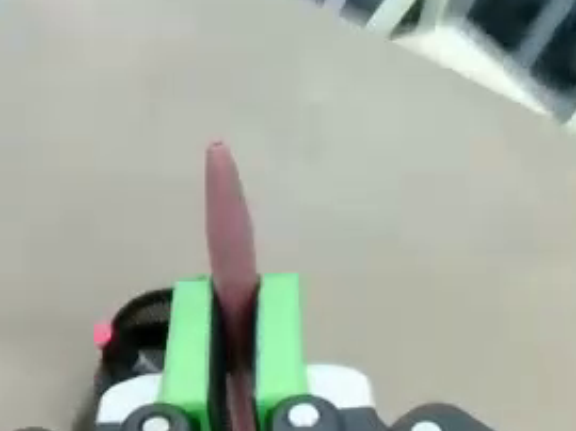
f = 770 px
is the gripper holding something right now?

yes, a slim tapered object

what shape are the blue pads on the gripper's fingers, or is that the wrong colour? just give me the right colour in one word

green

So which is further, the point at (242, 118) or the point at pixel (227, 231)?

I think the point at (242, 118).

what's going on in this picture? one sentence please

a gripper with bright pads is holding a long, slim, tapered object above a plain greyish-beige surface, with a dark mesh container partly visible beneath it.

